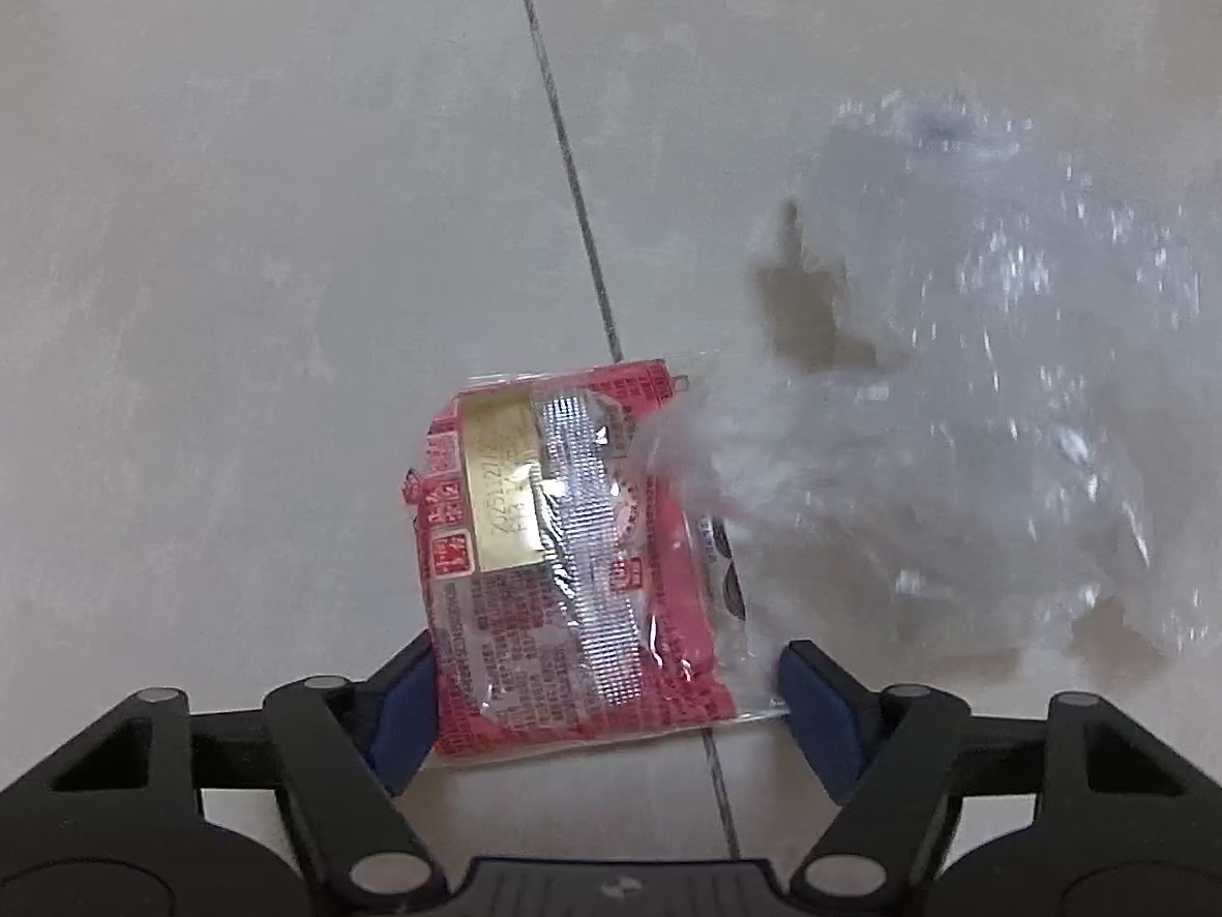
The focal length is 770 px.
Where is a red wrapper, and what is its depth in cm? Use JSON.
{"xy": [565, 561], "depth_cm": 12.0}
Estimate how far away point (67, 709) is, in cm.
13.4
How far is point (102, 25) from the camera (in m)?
0.187
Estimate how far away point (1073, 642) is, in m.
0.145
